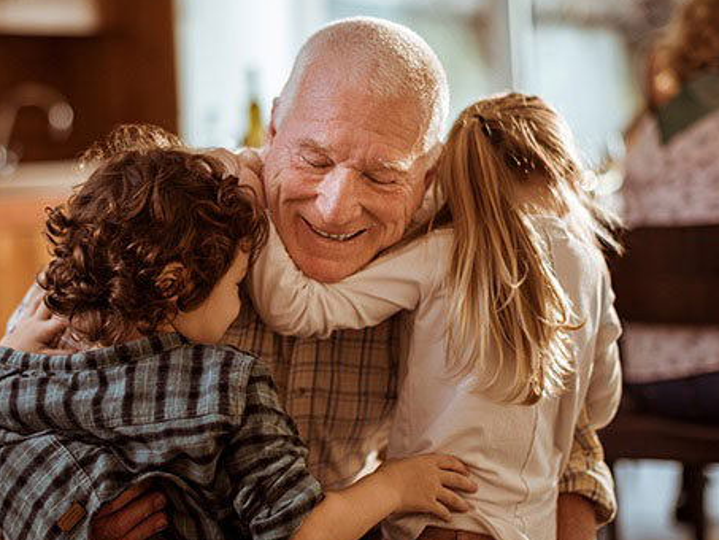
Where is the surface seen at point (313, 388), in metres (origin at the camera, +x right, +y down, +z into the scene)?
(-0.06, 0.14, 1.44)

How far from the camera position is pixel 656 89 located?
3.41m

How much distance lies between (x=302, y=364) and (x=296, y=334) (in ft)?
0.35

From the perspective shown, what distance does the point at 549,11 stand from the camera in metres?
5.02

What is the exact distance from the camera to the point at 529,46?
5084 mm

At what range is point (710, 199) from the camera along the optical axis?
2.60m

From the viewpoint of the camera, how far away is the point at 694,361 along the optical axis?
2.47 meters

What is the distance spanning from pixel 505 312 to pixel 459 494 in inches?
8.1

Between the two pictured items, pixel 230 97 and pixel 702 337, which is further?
pixel 230 97

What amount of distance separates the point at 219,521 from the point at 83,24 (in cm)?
441

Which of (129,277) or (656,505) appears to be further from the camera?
(656,505)

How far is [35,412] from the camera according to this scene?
1.19m

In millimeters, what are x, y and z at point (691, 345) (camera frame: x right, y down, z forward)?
(686, 156, 2494)

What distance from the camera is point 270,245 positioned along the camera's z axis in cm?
131

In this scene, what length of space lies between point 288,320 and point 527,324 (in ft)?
0.85

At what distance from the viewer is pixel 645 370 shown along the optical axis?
2536mm

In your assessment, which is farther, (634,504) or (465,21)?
(465,21)

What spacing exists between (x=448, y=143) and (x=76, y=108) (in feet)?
15.0

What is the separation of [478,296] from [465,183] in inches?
5.0

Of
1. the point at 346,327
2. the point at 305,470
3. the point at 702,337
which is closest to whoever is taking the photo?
the point at 305,470

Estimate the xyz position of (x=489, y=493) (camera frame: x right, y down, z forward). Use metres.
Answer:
(0.14, 0.25, 1.31)

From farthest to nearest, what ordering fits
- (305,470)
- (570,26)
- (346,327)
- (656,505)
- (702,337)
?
(570,26)
(656,505)
(702,337)
(346,327)
(305,470)

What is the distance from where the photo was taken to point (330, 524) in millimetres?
1148
